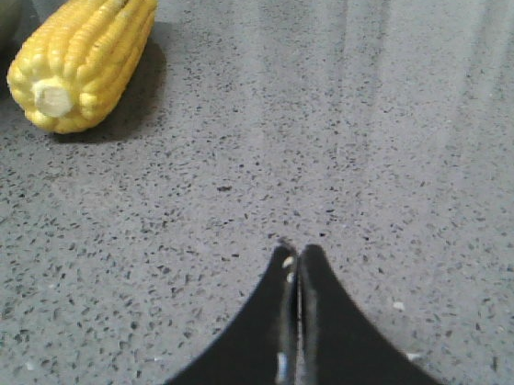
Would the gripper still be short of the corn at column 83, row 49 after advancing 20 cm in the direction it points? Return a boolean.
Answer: False
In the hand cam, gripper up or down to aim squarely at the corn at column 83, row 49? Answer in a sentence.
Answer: Going by the hand-eye camera, the hand must shift toward the corn at column 83, row 49 up.
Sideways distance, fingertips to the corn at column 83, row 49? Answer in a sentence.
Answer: The lateral move that lines the hand up with the corn at column 83, row 49 is 9.6 cm to the left.
